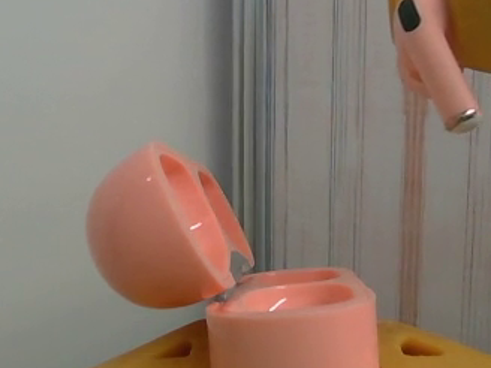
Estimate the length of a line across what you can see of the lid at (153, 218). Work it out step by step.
True size: about 2.3 cm
Opposite edges: (122, 162), (200, 302)
Size in pixels = sqrt((200 - 122)^2 + (302 - 162)^2) = 160 px
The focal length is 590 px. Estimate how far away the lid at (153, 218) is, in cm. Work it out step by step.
Depth = focal length * true size / size in pixels = 590 * 2.3 / 160 = 8.5 cm
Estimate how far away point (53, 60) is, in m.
0.66
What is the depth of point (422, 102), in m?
0.77
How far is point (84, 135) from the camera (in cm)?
70.6
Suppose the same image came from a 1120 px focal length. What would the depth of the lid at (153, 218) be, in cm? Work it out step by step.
Depth = focal length * true size / size in pixels = 1120 * 2.3 / 160 = 16.1 cm
